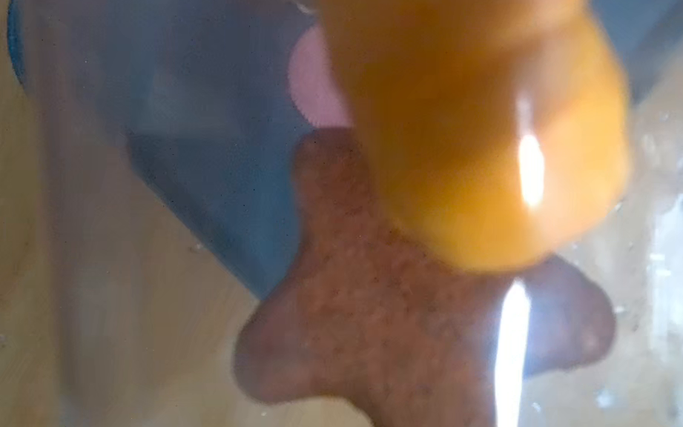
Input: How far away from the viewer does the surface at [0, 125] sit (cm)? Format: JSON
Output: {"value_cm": 25}
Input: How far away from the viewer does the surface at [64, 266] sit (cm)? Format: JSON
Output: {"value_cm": 26}
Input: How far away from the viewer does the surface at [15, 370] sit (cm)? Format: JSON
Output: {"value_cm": 28}
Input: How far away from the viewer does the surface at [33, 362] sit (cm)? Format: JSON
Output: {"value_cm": 28}
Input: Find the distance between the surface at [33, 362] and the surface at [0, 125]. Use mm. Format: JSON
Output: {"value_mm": 112}
